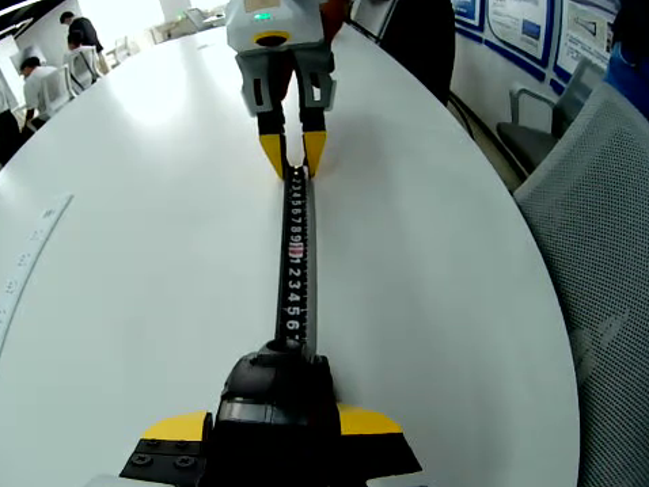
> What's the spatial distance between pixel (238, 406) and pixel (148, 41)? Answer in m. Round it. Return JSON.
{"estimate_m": 4.83}
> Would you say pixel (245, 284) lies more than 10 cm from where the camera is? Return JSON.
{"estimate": true}
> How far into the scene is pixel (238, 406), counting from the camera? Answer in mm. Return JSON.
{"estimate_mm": 80}
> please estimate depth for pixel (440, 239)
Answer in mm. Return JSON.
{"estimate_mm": 229}
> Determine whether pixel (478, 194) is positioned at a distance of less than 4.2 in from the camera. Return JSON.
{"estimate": false}
